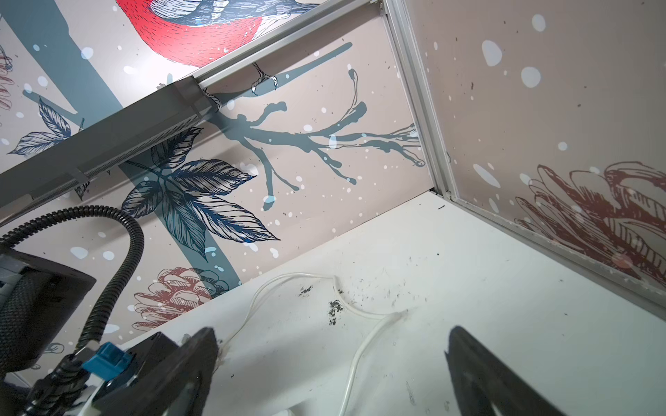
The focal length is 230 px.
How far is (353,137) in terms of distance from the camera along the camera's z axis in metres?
0.55

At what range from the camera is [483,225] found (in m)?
0.38

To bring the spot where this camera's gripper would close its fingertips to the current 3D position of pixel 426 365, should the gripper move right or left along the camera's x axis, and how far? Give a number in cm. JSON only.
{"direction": "right", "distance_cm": 10.0}

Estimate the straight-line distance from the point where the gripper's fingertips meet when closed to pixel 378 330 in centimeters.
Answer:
24.3

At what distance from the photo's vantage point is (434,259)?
369 mm

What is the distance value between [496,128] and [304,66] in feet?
1.25

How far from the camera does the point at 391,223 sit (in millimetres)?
511

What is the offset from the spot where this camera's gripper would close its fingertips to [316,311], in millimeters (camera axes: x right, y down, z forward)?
(-25, 115, 293)

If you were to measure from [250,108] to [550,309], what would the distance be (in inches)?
22.56

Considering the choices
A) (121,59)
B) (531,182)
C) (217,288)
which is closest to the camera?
(531,182)

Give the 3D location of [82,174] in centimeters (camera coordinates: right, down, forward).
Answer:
(-39.1, -4.4, 36.5)

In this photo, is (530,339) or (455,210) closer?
(530,339)

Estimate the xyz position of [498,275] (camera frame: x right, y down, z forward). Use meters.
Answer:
(0.212, 0.084, 0.296)

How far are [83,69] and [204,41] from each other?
243 mm

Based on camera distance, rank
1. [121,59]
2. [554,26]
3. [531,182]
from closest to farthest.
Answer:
[554,26] → [531,182] → [121,59]

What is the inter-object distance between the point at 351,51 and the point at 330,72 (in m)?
0.06

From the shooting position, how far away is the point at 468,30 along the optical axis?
320mm

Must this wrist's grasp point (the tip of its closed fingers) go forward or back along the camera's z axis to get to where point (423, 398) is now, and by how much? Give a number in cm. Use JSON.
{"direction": "forward", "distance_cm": 12.8}

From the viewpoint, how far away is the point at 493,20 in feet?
0.91

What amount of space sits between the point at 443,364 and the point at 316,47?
54.6 cm

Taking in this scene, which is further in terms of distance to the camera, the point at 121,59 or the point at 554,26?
the point at 121,59

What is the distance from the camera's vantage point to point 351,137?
0.55 metres

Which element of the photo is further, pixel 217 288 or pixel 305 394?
pixel 217 288

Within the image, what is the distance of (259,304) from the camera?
0.47 m

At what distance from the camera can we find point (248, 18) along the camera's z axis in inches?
18.36

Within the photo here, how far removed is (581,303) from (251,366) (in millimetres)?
407

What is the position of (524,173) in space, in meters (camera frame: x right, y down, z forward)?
(0.282, -0.042, 0.341)
